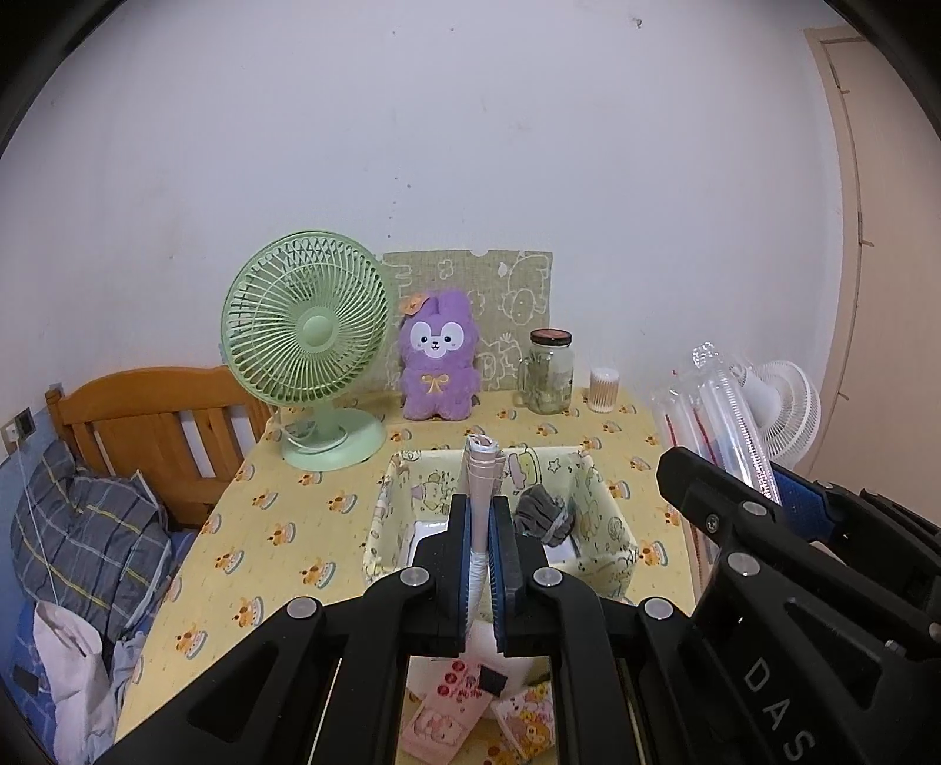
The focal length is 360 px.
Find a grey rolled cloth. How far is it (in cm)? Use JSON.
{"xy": [544, 512], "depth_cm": 33.7}
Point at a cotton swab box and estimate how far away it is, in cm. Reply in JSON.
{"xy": [604, 389], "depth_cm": 62.8}
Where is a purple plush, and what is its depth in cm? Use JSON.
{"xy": [439, 356], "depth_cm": 58.7}
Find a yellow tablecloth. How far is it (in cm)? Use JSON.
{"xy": [283, 530], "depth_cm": 37.0}
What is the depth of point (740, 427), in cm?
9.3
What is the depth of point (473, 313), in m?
0.662
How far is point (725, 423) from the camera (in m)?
0.098
